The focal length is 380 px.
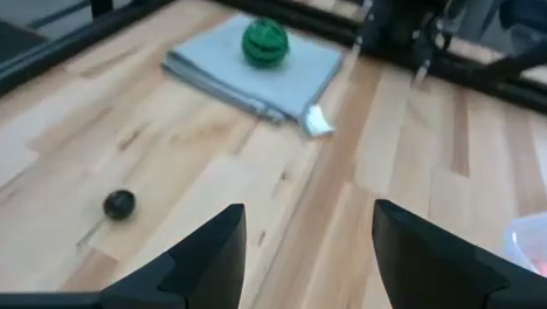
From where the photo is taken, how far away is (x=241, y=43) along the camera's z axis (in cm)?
52.8

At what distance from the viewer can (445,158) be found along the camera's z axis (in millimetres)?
448

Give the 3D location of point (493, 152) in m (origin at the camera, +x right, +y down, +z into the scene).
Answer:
(0.277, -0.002, 0.473)

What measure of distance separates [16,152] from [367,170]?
34.1cm

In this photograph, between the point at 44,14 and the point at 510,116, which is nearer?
the point at 510,116

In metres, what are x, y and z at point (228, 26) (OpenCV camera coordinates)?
(-0.066, -0.188, 0.556)

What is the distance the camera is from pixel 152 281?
6.2 centimetres

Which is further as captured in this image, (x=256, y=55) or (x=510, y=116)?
(x=510, y=116)

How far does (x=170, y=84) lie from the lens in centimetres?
45.4

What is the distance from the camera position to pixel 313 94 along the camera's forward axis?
47.9 cm

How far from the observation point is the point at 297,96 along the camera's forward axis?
46.6 cm

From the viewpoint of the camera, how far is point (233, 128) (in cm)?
41.8

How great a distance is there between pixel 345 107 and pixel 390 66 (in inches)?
6.19

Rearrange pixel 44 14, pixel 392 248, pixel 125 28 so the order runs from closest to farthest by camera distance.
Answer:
pixel 392 248 → pixel 125 28 → pixel 44 14

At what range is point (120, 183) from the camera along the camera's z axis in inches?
13.30

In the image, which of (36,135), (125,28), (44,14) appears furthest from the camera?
(44,14)

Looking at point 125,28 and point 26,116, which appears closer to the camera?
point 26,116

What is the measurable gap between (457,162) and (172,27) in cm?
42.9

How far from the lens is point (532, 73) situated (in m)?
0.649

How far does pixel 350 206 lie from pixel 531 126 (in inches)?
13.75

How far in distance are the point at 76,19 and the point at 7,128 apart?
6.864ft

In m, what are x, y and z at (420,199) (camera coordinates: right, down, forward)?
(0.151, 0.046, 0.390)

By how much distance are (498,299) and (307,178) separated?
32.6cm
